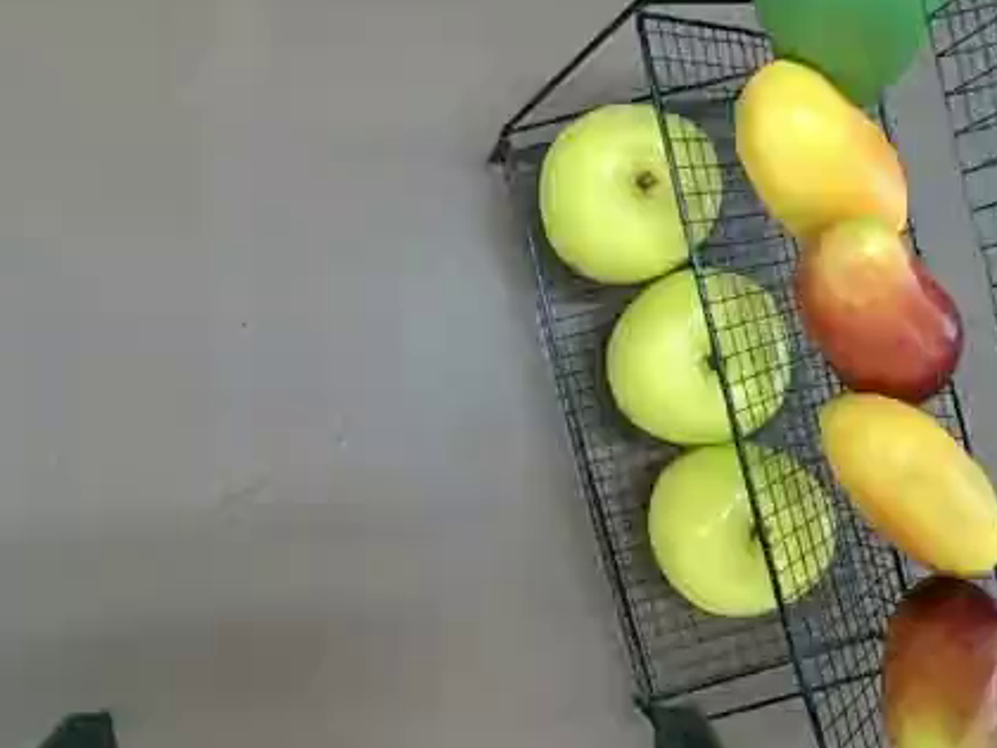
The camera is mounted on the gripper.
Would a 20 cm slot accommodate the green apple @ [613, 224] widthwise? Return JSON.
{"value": true}
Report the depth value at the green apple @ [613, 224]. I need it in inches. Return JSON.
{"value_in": 21.5}
